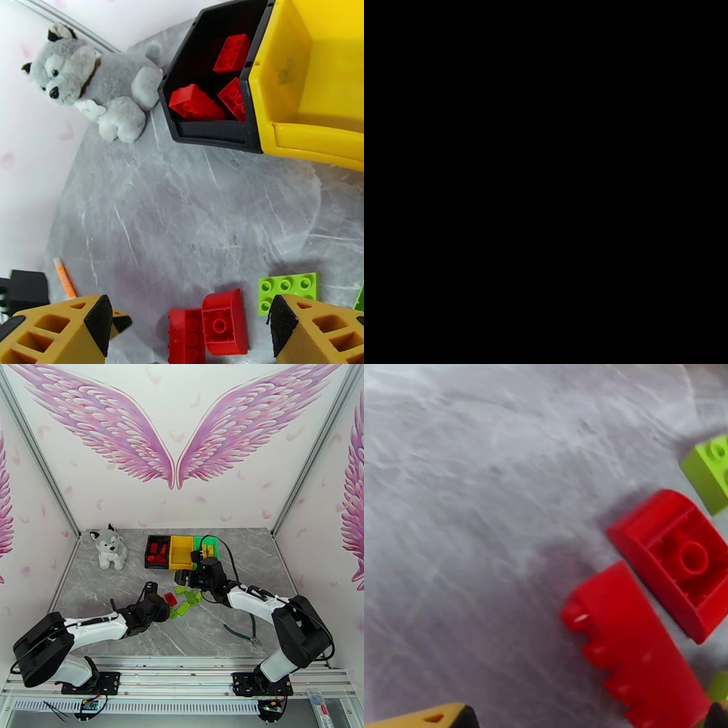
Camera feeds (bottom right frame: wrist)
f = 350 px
The alignment correction needed for the rounded red brick located at (676, 563) in the gripper frame is 0.03 metres right and 0.02 metres up.
Along the tool axis, the rounded red brick located at (676, 563) sits beyond the tool tip by 0.06 metres.
